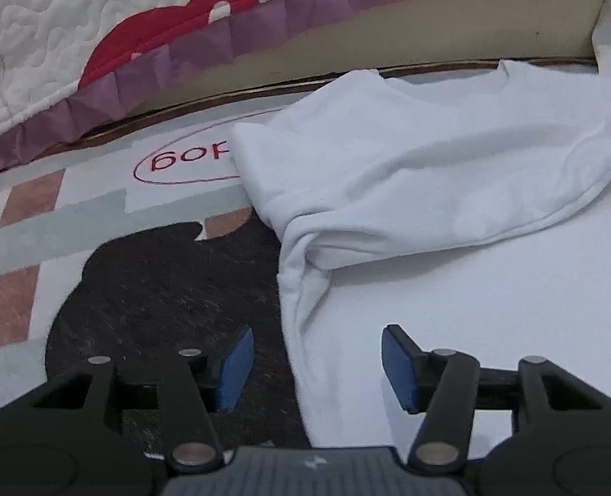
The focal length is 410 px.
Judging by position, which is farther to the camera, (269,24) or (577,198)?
(269,24)

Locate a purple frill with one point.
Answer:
[111, 95]

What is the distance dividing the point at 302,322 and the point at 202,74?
0.296 metres

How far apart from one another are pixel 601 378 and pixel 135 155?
1.299 feet

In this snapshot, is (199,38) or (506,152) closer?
(506,152)

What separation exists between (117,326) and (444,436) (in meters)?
0.217

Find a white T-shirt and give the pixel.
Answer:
(448, 161)

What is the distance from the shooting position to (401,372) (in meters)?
0.118

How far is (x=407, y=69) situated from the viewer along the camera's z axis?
1.427 ft

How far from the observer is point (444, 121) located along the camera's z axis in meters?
0.333

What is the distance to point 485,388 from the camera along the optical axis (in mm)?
93

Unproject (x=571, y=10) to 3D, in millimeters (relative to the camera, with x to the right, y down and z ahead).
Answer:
(369, -328, 419)

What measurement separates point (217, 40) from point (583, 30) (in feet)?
1.692

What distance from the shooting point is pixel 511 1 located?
1.298ft

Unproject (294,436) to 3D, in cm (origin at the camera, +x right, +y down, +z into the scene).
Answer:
(-0.5, 8.9, 18.3)

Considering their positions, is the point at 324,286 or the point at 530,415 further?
the point at 324,286

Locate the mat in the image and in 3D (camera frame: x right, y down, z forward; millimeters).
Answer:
(31, 239), at (-227, -6, 292)

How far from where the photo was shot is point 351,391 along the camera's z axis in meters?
0.193

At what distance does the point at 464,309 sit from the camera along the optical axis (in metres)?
0.215

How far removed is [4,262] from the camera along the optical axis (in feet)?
0.909
